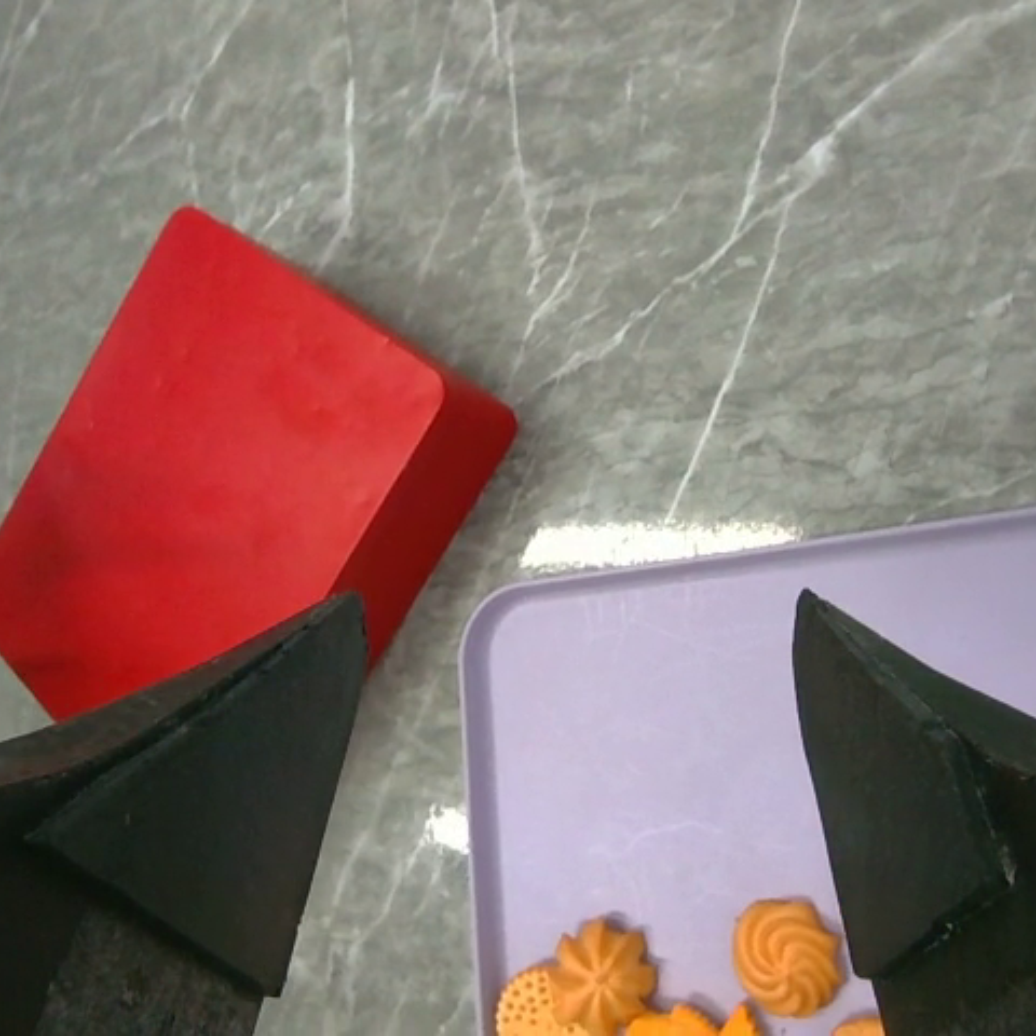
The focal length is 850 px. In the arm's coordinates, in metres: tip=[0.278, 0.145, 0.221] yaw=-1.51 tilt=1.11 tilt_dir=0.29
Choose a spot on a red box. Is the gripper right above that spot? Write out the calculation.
Red box: at (253, 454)
Spot straight below the gripper: (820, 650)
Error right in the image ≈ -0.233 m
Error up in the image ≈ 0.089 m
Image right, in the arm's axes = (cos(yaw), sin(yaw)) = (cos(-1.51), sin(-1.51)) = (0.061, -0.998)
Image up, in the arm's axes = (-sin(yaw), cos(yaw)) = (0.998, 0.061)
Move = error right × image right + error up × image up = -0.233 × (0.061, -0.998) + 0.089 × (0.998, 0.061) = (0.075, 0.238) m
New position = tip + move = (0.278, 0.145) + (0.075, 0.238) = (0.353, 0.383) m
Distance to move = √(0.075² + 0.238²) = 0.250 m
Lined up (within 0.02 m)? 0.250 ≥ 0.02, so no
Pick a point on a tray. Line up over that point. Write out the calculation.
Tray: at (642, 788)
Spot straight below the gripper: (820, 650)
Error right in the image ≈ -0.076 m
Error up in the image ≈ -0.057 m
Image right, in the arm's axes = (cos(yaw), sin(yaw)) = (cos(-1.51), sin(-1.51)) = (0.061, -0.998)
Image up, in the arm's axes = (-sin(yaw), cos(yaw)) = (0.998, 0.061)
Move = error right × image right + error up × image up = -0.076 × (0.061, -0.998) + (-0.057) × (0.998, 0.061) = (-0.062, 0.072) m
New position = tip + move = (0.278, 0.145) + (-0.062, 0.072) = (0.216, 0.217) m
Distance to move = √((-0.062)² + 0.072²) = 0.095 m
Lined up before moving (within 0.02 m)? 0.095 ≥ 0.02, so no
